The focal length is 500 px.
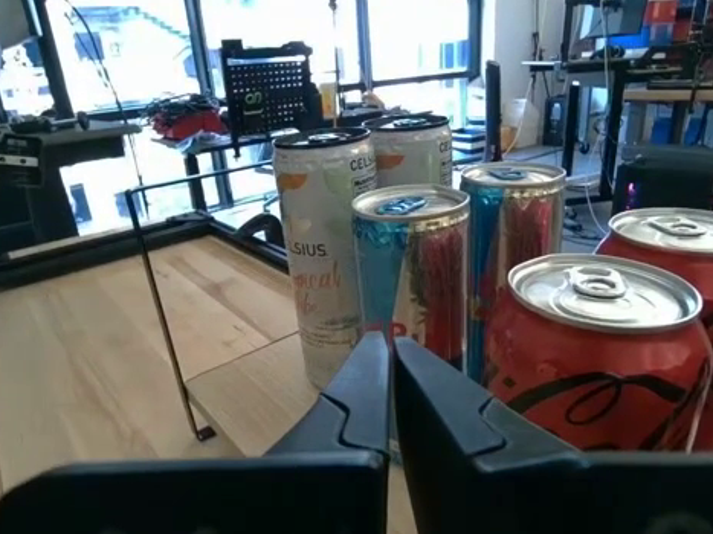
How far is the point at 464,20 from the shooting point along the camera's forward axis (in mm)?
5135

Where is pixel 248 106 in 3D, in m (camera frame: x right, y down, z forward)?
(-0.528, -0.785, 2.411)

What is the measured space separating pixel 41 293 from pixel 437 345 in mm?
586

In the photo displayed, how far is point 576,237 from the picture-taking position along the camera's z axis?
121.03 inches

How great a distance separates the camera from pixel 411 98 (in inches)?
198.52

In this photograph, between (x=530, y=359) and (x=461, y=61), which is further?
(x=461, y=61)

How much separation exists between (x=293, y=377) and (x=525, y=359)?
22.0 cm

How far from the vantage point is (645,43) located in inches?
124.90

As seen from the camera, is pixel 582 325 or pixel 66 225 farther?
pixel 66 225

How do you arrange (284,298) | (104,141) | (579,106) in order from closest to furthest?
1. (284,298)
2. (104,141)
3. (579,106)

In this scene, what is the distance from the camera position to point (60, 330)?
521 mm

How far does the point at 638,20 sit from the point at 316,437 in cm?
392.4

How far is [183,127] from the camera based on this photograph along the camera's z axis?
2640 mm

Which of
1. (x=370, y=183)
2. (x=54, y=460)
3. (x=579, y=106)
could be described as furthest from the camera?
(x=579, y=106)

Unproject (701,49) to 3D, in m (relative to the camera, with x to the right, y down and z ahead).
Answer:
(2.035, -1.284, 2.918)

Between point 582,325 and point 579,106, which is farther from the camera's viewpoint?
point 579,106

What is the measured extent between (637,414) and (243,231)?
0.639 m

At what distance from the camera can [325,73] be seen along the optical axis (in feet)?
9.154

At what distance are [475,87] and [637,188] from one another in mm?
3055

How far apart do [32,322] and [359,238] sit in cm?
48.7

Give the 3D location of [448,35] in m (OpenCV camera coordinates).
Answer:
(0.938, -2.372, 5.081)

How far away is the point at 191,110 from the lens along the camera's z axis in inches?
104.82

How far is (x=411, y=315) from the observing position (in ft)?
0.716
